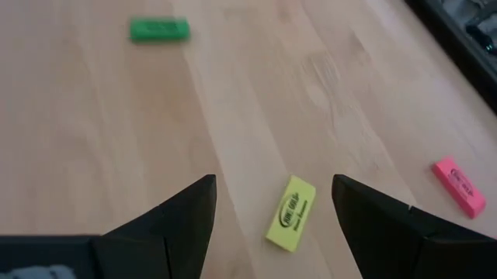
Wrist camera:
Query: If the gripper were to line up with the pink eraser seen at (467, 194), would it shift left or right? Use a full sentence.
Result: From the hand's current position, the pink eraser seen at (467, 194) is to the right.
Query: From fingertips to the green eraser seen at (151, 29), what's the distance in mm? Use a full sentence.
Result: The green eraser seen at (151, 29) sits 172 mm from the gripper's fingertips.
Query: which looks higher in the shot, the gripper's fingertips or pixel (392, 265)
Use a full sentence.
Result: In the shot, the gripper's fingertips appear higher than pixel (392, 265).
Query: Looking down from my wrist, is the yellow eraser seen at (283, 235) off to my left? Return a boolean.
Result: false
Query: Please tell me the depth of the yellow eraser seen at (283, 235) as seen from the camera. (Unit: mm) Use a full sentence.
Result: The range from the camera to the yellow eraser seen at (283, 235) is 158 mm.
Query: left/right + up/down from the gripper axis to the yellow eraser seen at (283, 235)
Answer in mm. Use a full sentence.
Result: The alignment correction needed for the yellow eraser seen at (283, 235) in the tool frame is 11 mm right and 55 mm down.
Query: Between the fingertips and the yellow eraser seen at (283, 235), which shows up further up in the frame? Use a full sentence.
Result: In the frame, the fingertips appear further up.
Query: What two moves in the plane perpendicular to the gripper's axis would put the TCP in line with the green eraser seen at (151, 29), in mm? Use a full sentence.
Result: Aligning the claw with the green eraser seen at (151, 29) in gripper coordinates takes 92 mm left and 69 mm up.
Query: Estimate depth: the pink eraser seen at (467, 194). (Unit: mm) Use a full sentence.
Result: Seen from the camera, the pink eraser seen at (467, 194) lies at a depth of 203 mm.
